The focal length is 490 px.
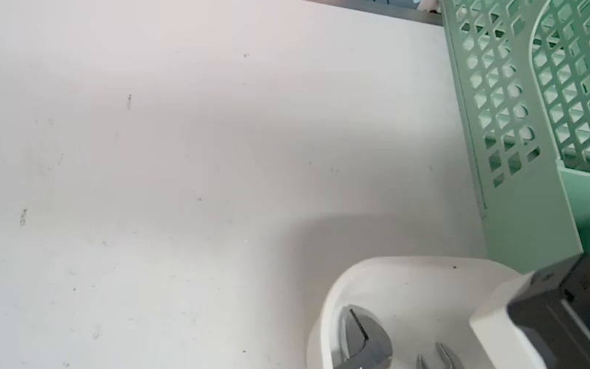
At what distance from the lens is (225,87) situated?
0.429 m

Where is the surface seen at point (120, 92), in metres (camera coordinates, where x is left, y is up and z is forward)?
(0.148, 0.073, 0.397)

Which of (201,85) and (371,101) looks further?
(371,101)

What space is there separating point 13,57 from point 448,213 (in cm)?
38.3

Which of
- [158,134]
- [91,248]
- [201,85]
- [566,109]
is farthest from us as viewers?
[566,109]

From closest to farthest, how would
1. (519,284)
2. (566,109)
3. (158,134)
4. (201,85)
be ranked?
(519,284) < (158,134) < (201,85) < (566,109)

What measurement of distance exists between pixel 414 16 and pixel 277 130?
249mm

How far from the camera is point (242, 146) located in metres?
0.408

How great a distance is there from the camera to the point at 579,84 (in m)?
0.457

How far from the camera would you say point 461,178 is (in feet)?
1.507

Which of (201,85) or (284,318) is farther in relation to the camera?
(201,85)

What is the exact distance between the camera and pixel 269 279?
0.367m

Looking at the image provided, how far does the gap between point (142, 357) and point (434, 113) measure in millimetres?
328

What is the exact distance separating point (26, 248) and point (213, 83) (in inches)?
7.67

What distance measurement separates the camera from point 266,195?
1.295ft

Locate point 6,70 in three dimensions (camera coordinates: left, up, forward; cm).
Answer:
(23.6, 8.8, 37.5)

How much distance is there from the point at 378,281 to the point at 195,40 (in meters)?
0.255

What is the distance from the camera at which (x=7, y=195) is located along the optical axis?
335 millimetres

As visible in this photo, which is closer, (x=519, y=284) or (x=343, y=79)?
(x=519, y=284)

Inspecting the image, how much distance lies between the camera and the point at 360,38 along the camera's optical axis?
0.502 meters

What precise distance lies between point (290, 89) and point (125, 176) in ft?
0.547

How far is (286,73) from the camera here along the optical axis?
456 millimetres

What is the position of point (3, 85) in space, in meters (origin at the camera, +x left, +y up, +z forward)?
(0.234, 0.074, 0.368)
